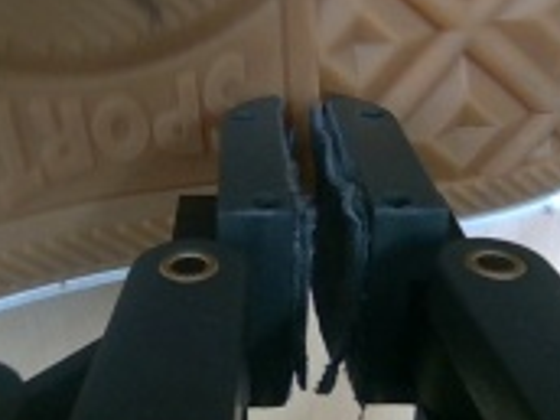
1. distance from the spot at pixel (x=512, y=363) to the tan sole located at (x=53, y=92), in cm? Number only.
7.7
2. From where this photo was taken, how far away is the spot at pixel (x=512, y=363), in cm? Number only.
6.4
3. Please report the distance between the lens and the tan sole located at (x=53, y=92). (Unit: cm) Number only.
10.7
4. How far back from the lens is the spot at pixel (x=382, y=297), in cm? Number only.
8.6
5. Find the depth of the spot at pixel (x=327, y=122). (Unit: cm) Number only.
11.2
